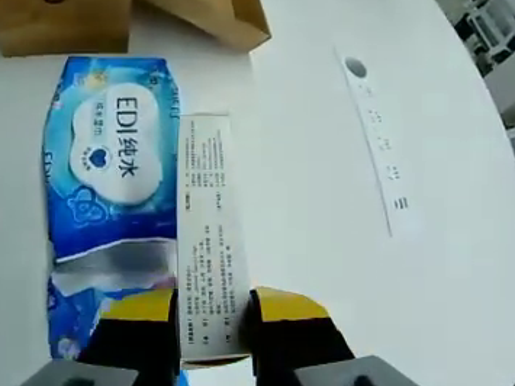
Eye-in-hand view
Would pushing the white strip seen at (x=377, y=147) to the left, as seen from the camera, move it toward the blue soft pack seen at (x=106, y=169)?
yes
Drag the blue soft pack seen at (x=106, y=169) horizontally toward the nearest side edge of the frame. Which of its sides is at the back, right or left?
right
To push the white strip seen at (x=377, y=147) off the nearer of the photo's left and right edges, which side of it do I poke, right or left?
left
